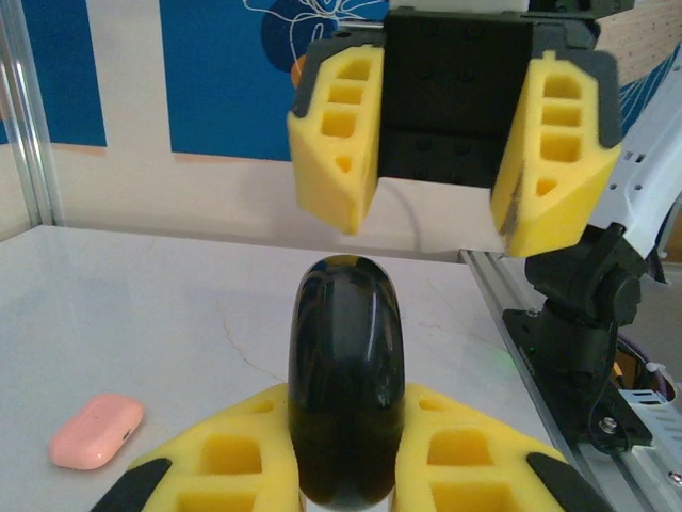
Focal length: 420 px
Which is more close to camera, the spot at pixel (311,290) or the spot at pixel (194,366)? Tell me briefly. The spot at pixel (311,290).
Which is more close to camera, the spot at pixel (586,178) or the spot at pixel (27,383)? Tell me briefly. The spot at pixel (586,178).
Which is more close to camera, the spot at pixel (400,371) or the spot at pixel (123,154)? Tell me briefly. The spot at pixel (400,371).
